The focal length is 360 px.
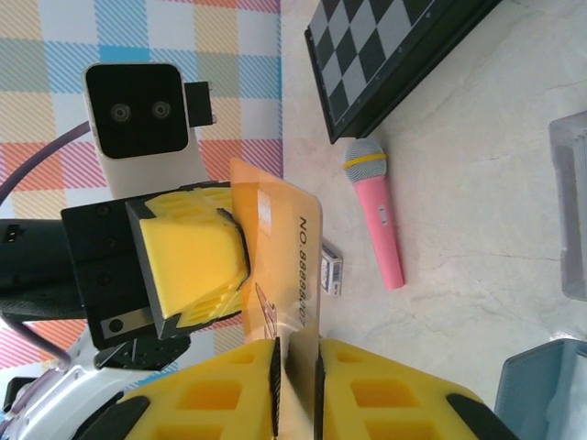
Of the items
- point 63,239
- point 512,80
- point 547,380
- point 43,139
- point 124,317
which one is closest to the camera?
point 124,317

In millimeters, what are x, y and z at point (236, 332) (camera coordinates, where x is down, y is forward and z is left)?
(265, 860, 127)

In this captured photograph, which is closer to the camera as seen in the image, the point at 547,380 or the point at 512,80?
the point at 547,380

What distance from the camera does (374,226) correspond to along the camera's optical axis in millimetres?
416

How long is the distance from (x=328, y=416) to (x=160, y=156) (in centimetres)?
15.4

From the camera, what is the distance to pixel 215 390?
70 mm

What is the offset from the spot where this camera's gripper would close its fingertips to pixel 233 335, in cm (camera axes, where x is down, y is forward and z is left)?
(23.6, 76.5, 13.4)

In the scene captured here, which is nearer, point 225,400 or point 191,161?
point 225,400

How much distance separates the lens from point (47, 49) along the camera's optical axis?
630mm

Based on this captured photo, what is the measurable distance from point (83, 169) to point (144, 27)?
0.292m

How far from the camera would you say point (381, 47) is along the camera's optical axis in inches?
13.97

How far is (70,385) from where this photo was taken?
310 mm

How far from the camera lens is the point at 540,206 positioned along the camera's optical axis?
10.35 inches

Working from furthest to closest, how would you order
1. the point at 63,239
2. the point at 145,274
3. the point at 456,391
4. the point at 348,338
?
the point at 348,338
the point at 63,239
the point at 145,274
the point at 456,391

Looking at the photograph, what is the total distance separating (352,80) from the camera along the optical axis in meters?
0.409

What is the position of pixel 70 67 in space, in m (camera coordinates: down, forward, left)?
(-0.279, 0.646, 0.397)

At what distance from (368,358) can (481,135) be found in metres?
0.290

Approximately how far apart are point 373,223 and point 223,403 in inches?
14.40

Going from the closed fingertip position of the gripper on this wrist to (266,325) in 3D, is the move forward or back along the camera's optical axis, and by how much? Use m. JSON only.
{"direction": "forward", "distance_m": 0.021}

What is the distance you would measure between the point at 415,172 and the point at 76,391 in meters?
0.384

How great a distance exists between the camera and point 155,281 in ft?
0.395

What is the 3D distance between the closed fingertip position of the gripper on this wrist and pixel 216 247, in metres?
0.043

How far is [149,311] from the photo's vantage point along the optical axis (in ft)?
0.571

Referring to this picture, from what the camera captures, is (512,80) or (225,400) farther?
(512,80)

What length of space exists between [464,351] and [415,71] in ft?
0.904

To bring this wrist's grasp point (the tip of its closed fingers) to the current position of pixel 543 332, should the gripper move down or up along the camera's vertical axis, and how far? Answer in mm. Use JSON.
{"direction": "down", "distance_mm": 49}

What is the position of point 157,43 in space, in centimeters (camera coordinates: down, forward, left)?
(-34.4, 69.1, 25.5)
